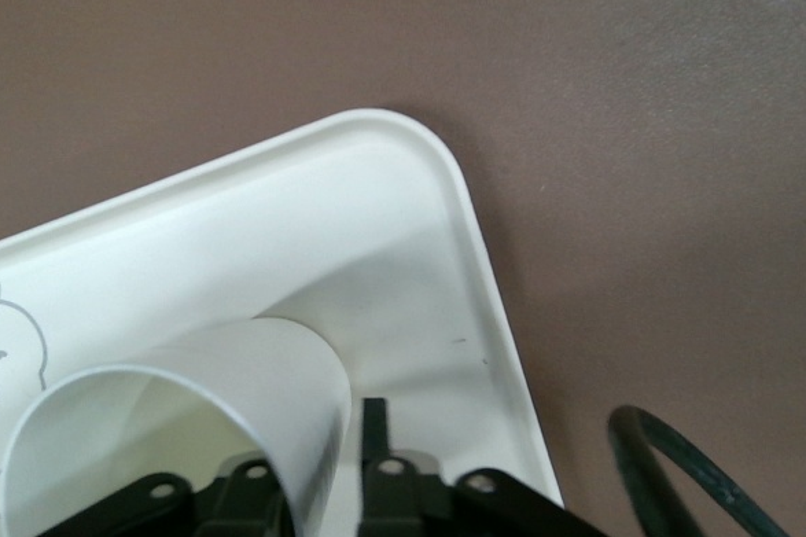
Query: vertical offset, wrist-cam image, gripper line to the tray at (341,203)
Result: up by 0.067 m
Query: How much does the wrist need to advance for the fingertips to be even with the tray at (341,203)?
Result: about 0.031 m
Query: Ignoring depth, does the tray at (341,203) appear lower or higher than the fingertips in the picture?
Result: higher
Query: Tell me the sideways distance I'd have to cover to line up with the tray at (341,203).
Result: right by 0.001 m
